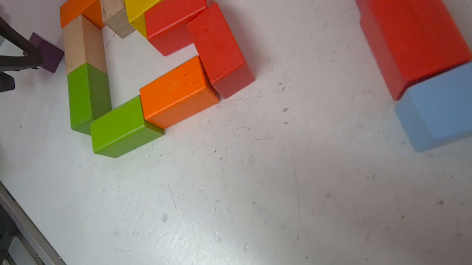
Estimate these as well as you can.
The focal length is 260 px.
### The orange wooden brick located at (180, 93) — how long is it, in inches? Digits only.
2.4

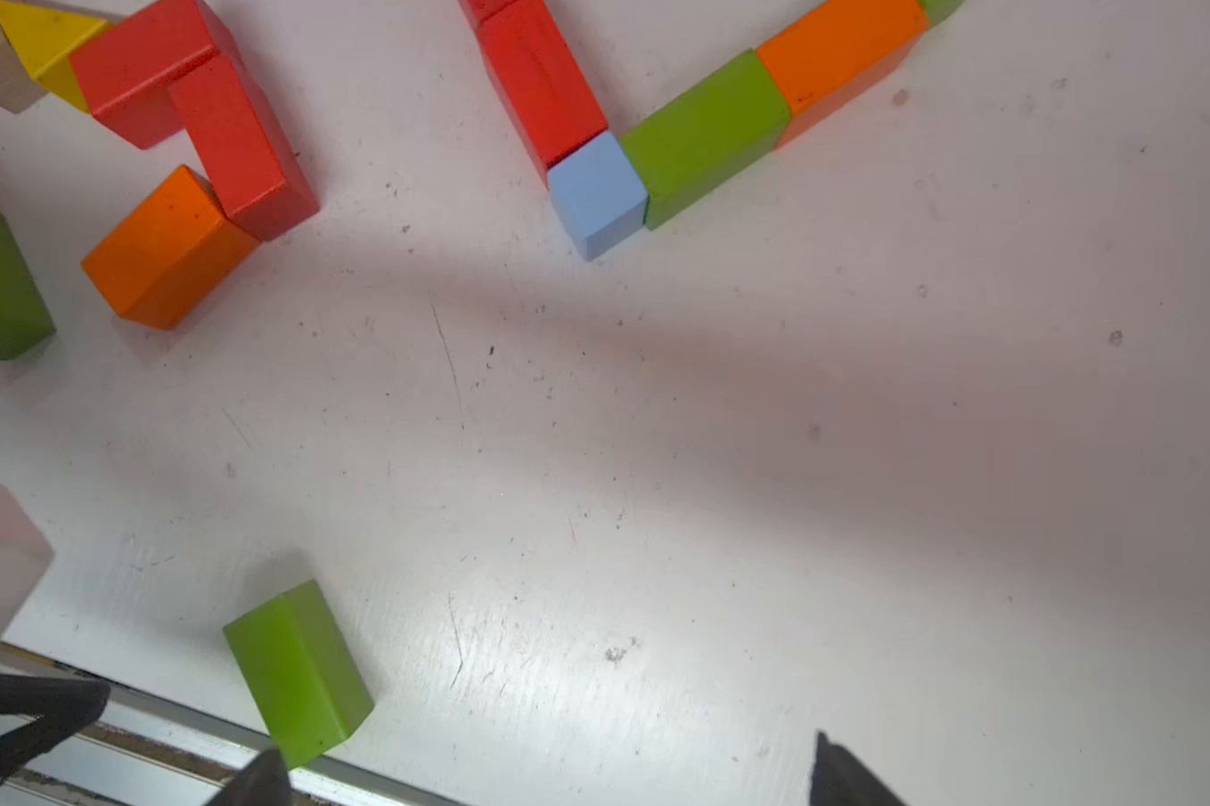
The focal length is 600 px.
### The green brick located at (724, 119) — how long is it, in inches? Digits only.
2.5

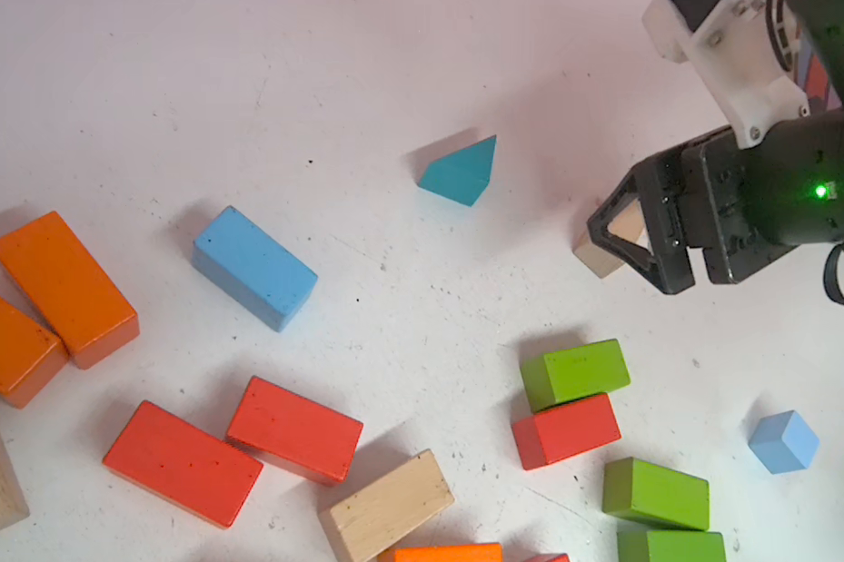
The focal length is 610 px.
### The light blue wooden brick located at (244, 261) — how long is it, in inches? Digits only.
2.4

